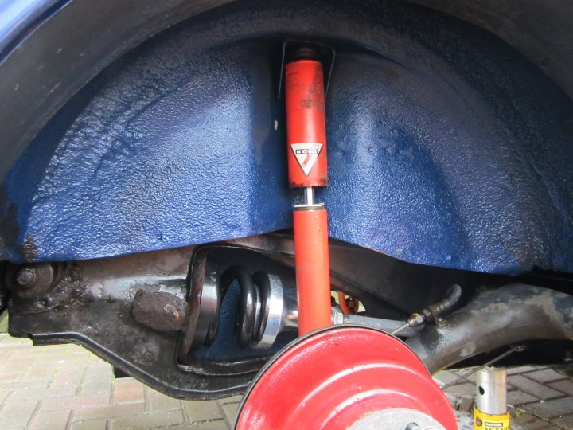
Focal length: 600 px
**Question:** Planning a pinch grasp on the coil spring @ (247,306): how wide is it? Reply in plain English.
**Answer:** The width across the coil spring @ (247,306) works out to 0.084m.

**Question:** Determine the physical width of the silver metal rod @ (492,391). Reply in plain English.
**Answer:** The estimated width of the silver metal rod @ (492,391) is 0.044m.

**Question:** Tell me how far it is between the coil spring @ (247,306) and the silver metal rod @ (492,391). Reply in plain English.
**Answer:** The coil spring @ (247,306) and the silver metal rod @ (492,391) are 0.419m apart.

